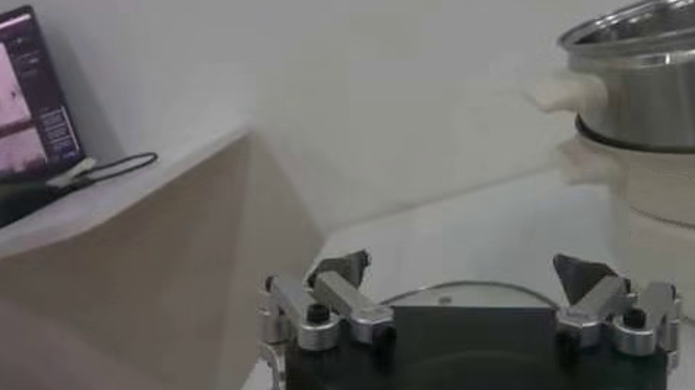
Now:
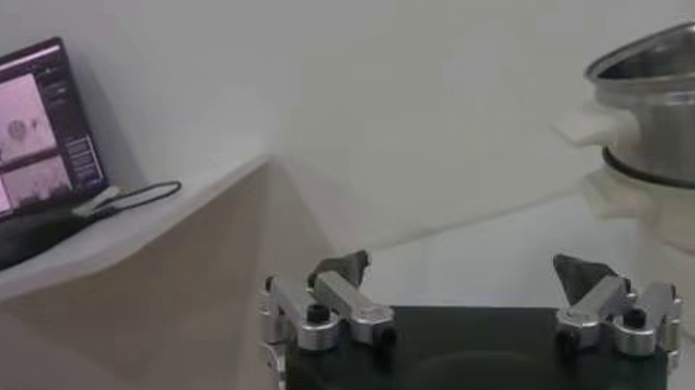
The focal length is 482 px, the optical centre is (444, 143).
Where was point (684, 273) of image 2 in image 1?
[651, 240]
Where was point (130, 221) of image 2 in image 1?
[105, 190]
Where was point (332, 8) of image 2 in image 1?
out of view
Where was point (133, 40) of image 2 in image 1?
[108, 9]
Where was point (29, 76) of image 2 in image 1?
[0, 46]
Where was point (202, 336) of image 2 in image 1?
[184, 309]
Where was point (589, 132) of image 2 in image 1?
[557, 96]
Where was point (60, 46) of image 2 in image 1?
[31, 14]
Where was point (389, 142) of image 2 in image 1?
[369, 115]
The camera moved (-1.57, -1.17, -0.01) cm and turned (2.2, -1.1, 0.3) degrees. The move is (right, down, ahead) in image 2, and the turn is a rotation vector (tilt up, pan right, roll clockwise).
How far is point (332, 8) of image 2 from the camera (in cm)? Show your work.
Same point in image 1: out of view, so can't triangulate
Depth ≈ 70.1 cm
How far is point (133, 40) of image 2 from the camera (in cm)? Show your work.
Same point in image 1: (108, 9)
Lens distortion: small
Corrected for the turn = (108, 9) rotated by (-2.2, 1.1, -0.3) degrees = (124, 32)
Parallax in x = 124 − 133 = -9 px, too small to triangulate
Depth ≈ 73.5 cm
